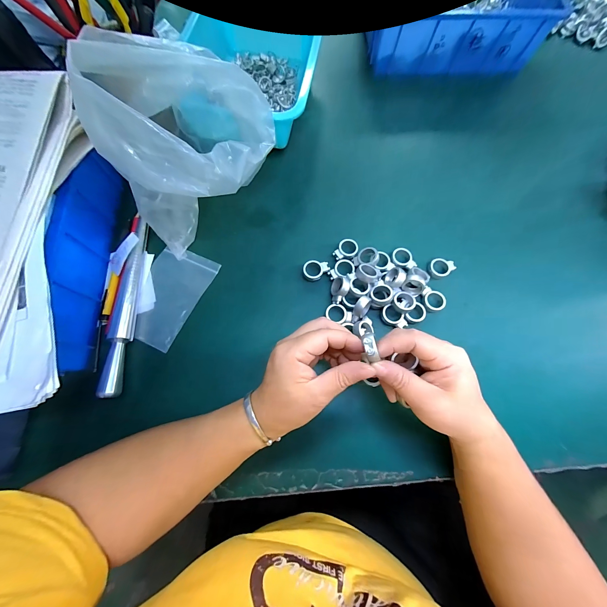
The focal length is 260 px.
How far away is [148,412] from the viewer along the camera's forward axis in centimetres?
29.3

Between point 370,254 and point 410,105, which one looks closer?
point 370,254

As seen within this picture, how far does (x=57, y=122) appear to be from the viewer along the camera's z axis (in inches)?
8.95

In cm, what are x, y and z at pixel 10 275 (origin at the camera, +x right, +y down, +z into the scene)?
(-24.0, -2.3, 20.9)

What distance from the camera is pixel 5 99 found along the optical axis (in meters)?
0.225

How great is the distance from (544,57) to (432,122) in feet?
0.949

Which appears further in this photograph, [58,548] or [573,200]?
[573,200]

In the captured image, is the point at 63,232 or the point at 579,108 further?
the point at 579,108

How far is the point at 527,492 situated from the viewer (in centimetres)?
20.4

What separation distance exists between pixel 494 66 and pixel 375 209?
36.2cm

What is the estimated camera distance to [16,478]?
0.254 meters

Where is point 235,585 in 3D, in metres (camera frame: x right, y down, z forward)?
(-0.046, 0.188, 0.170)

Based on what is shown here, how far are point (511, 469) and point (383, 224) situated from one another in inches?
11.85

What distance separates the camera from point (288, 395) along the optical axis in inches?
8.22

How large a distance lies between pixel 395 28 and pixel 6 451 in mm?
728

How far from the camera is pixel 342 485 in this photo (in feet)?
0.848

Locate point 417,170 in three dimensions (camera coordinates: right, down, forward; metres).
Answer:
(0.180, -0.211, 0.403)

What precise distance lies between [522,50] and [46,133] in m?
0.678

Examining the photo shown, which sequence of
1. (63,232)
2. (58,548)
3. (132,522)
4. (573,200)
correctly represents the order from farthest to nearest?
(573,200) > (63,232) > (132,522) > (58,548)

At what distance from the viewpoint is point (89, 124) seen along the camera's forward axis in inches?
8.03

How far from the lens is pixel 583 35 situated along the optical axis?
0.487 m

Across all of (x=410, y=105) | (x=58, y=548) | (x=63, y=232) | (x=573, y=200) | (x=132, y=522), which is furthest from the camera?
(x=410, y=105)

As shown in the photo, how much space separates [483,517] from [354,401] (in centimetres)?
14.2
